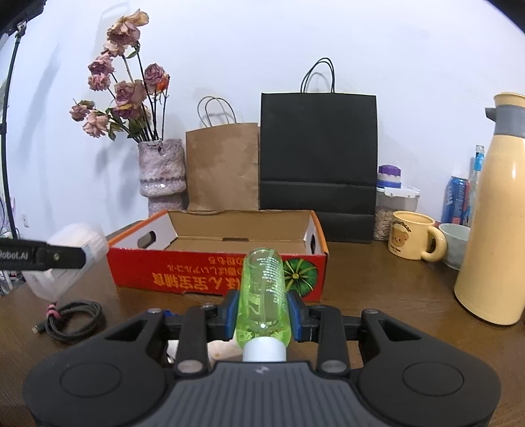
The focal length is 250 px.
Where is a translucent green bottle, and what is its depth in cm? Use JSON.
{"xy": [263, 315], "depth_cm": 11.3}
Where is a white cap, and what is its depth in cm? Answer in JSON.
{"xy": [261, 349], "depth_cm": 9.3}
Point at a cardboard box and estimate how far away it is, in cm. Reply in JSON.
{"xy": [177, 252], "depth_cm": 29.8}
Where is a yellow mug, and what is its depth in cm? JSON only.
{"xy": [410, 229], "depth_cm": 40.0}
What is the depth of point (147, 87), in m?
0.432
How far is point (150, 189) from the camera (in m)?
0.563
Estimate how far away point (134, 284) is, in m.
0.332
